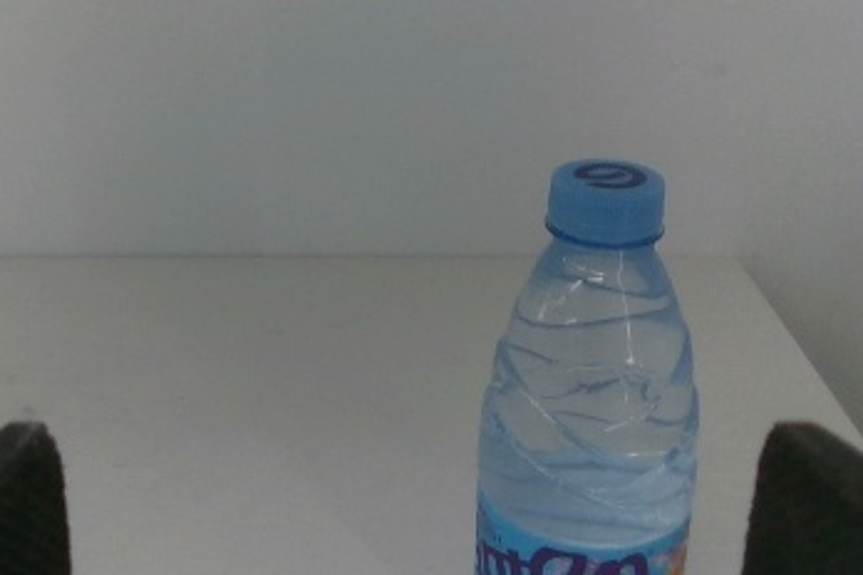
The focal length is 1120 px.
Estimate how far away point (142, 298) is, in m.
0.611
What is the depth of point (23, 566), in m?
0.104
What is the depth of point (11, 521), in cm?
10.1
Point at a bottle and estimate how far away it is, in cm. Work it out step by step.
Location: (588, 405)
Edge pixels: (485, 404), (698, 412)
Size in the image = sqrt((698 - 485)**2 + (412 - 404)**2) = 213 px
True size ~ 6.0 cm
Distance = focal length * true size / size in the image = 1120 * 6.0 / 213 = 31.5 cm
